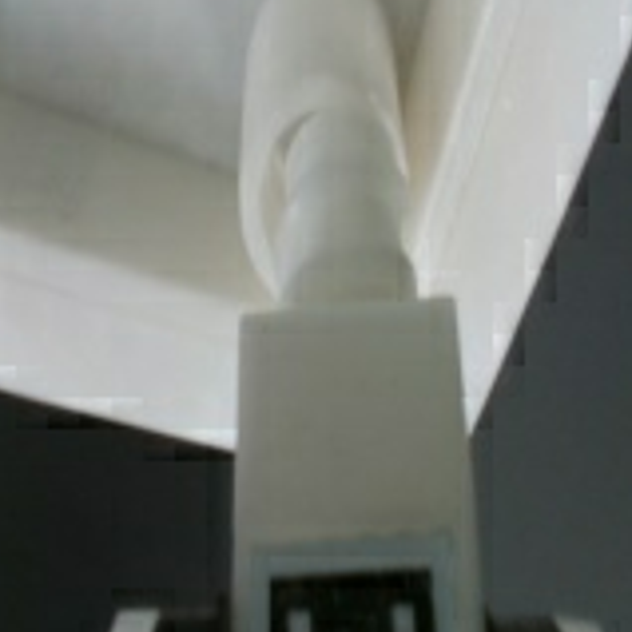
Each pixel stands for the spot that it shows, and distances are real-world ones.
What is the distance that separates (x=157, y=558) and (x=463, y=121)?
14.1cm

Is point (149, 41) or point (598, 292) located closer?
point (149, 41)

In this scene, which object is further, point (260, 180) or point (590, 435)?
point (590, 435)

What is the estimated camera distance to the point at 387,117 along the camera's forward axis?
113 millimetres

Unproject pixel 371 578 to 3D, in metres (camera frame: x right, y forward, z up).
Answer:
(0.006, 0.071, -0.017)

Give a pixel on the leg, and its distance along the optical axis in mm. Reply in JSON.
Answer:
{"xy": [355, 447], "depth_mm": 75}

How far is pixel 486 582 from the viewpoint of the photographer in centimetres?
22.4

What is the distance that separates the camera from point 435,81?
125mm

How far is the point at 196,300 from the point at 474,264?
0.058 meters

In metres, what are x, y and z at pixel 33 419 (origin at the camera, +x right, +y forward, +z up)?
(-0.082, 0.182, -0.017)

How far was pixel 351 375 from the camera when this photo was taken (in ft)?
0.255

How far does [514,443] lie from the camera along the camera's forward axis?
195 mm

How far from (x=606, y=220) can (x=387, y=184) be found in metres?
0.094

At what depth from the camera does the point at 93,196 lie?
0.440 ft

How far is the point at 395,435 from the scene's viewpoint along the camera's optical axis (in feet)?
0.248

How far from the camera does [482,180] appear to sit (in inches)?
4.79

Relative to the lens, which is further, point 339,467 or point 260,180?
point 260,180
